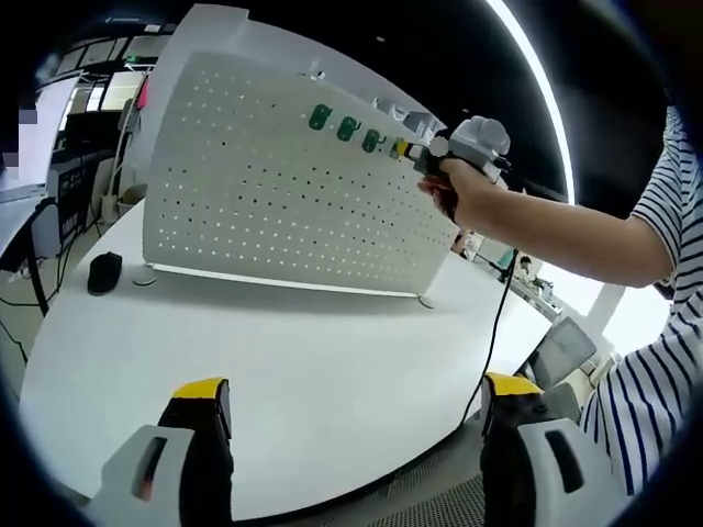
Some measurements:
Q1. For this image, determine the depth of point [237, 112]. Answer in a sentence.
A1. The distance from the camera to point [237, 112] is 25 cm.

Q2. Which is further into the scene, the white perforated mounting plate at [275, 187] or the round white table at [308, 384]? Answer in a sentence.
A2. Comparing the round white table at [308, 384] and the white perforated mounting plate at [275, 187], the more distant object is the white perforated mounting plate.

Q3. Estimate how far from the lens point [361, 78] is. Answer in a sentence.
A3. Looking through the camera, point [361, 78] is about 224 cm away.

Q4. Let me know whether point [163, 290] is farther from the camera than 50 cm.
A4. No.

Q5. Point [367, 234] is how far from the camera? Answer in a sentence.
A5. Seen from the camera, point [367, 234] lies at a depth of 47 cm.

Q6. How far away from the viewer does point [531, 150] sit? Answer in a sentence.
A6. Point [531, 150] lies at roughly 250 cm from the camera.

